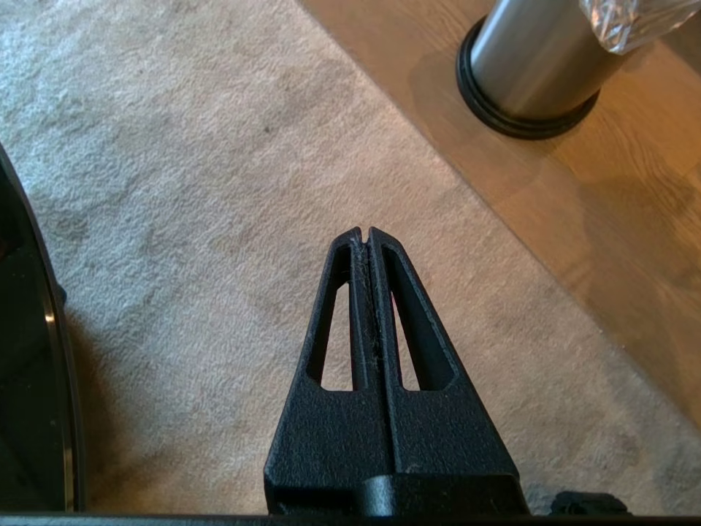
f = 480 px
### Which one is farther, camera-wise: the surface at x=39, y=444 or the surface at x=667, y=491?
the surface at x=667, y=491

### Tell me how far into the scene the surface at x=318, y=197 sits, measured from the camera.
75.0 cm

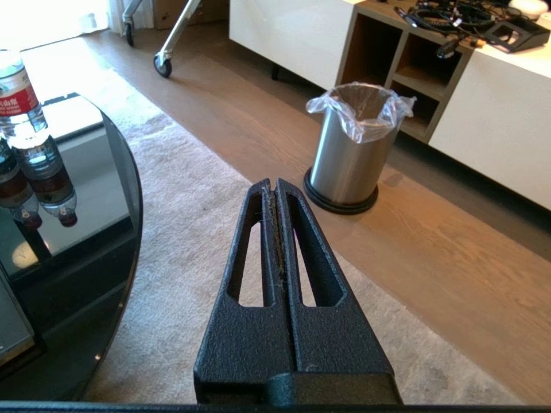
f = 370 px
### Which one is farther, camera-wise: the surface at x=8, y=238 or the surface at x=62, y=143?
the surface at x=62, y=143

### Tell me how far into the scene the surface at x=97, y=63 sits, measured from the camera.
169.7 cm

